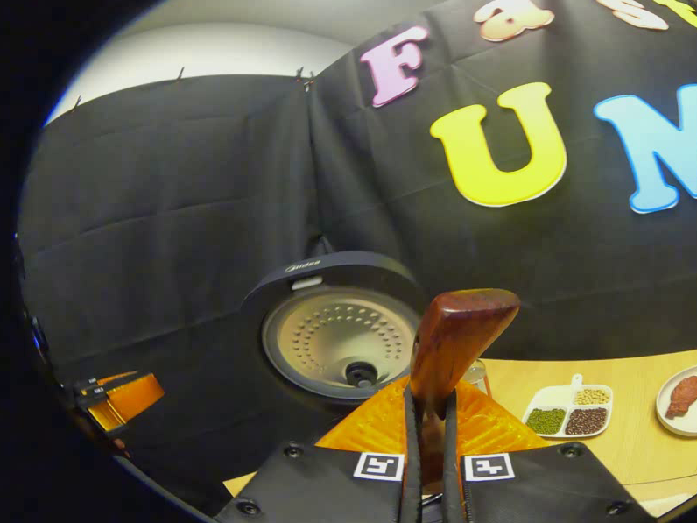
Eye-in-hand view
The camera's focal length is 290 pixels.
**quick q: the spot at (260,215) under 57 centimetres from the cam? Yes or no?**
No

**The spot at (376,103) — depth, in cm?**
89.0

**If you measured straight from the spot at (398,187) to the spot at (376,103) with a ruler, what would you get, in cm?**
40.7

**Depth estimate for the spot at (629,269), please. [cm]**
37.5

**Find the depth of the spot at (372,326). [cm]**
29.9

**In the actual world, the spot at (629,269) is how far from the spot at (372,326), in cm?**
56.6

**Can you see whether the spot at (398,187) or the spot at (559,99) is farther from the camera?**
spot at (398,187)

